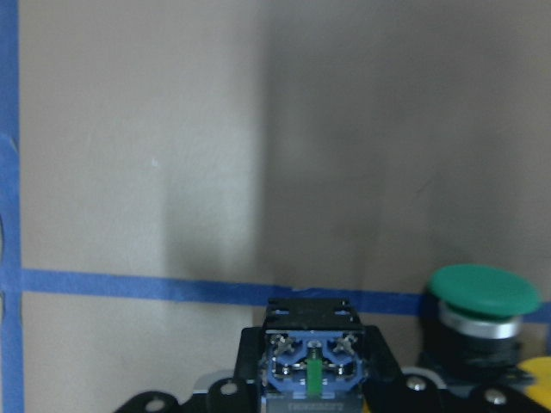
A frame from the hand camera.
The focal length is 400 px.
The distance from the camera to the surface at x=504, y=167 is 0.168m.
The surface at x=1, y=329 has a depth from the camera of 0.172m.
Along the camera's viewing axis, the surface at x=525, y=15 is 0.160m out.
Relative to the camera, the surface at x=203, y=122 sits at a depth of 0.162m.
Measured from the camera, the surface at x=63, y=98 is 0.160m away.
